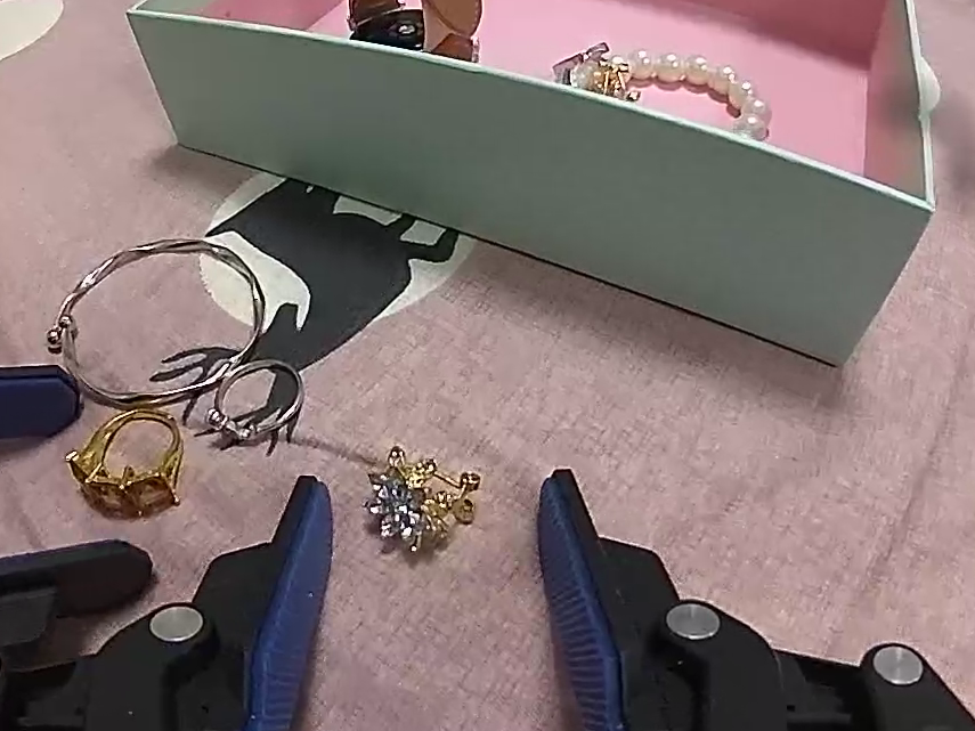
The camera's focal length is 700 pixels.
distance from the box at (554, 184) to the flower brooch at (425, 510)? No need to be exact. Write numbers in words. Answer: Three inches
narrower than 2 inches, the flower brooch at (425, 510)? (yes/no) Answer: Yes
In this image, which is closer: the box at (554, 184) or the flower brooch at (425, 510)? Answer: The flower brooch
